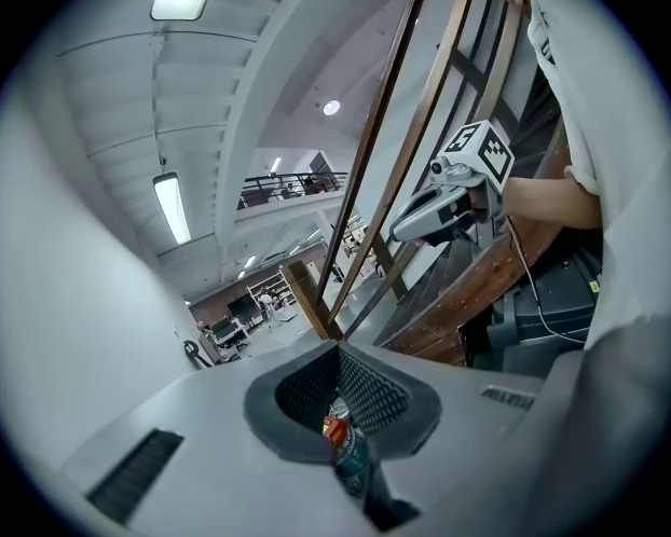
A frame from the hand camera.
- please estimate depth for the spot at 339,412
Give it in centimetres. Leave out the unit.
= 115.4
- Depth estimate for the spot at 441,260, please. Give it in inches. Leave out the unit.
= 60.9
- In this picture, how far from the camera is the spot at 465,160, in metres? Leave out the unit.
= 0.139
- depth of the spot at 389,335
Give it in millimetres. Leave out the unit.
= 1218
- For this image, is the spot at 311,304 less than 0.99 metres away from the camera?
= no
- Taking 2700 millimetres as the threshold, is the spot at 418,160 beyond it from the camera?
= no
